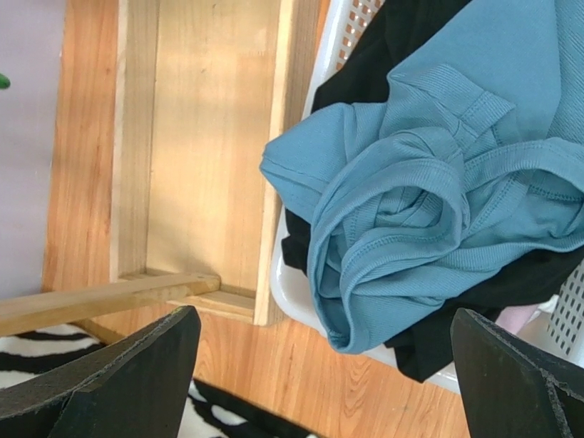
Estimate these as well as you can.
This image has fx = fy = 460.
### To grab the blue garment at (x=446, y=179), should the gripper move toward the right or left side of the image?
Right.

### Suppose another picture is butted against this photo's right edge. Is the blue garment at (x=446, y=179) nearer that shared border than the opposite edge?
Yes.

